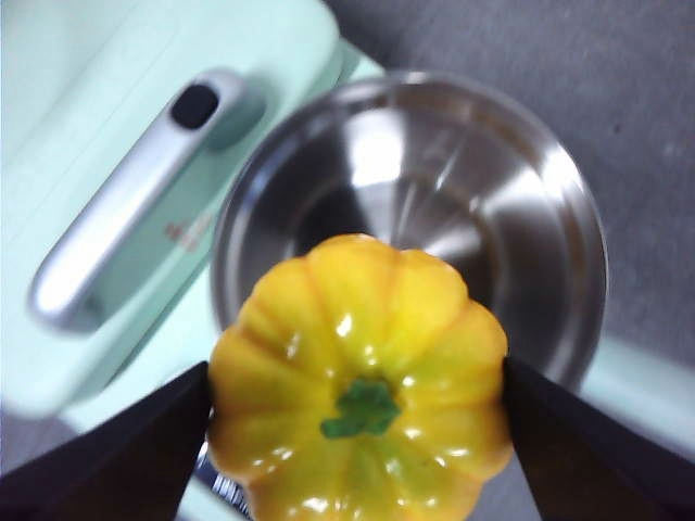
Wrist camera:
**Question:** From the tips of the fingers, how far is it to the pumpkin at (358, 417)? In centimeters, please. No need to be exact.
**Answer:** 3 centimeters

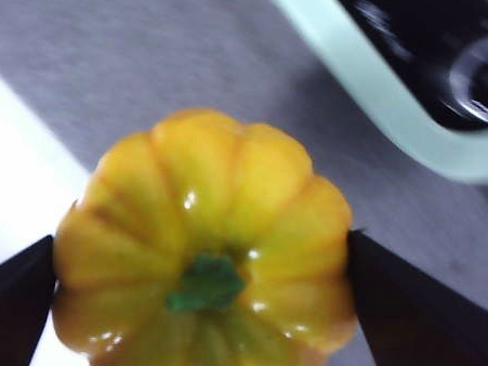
**Question:** From the tips of the fingers, how far is it to the small glossy yellow-orange ribbed pumpkin at (203, 247)? In centimeters, please. No need to be exact.
**Answer:** 2 centimeters

